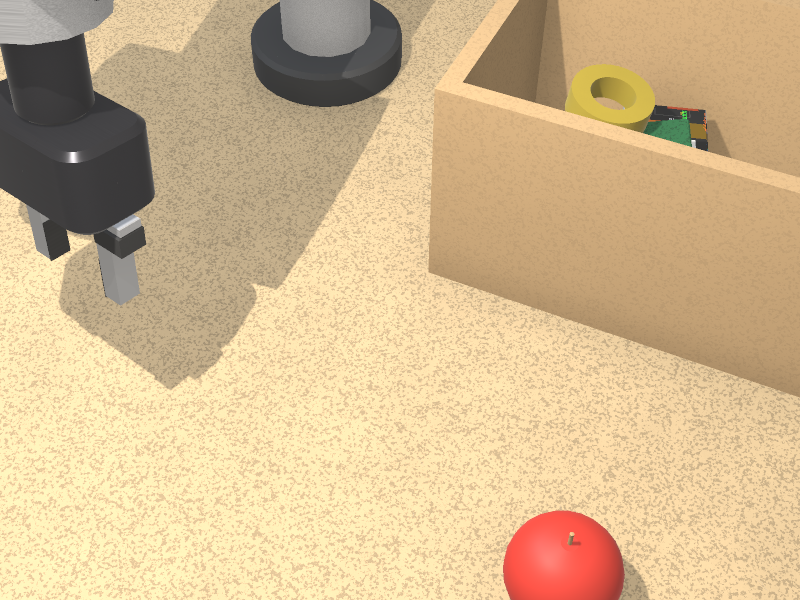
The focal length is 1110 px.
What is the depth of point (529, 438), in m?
0.73
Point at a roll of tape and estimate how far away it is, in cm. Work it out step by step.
Pixel: (615, 89)
Edges: (572, 83), (653, 106)
Apparent span = sqrt((653 - 572)^2 + (106 - 83)^2) = 84 px
True span ≈ 5.7 cm
Depth = focal length * true span / apparent span = 1110 * 5.7 / 84 = 75.3 cm
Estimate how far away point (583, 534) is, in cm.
61.5
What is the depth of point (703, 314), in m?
0.74
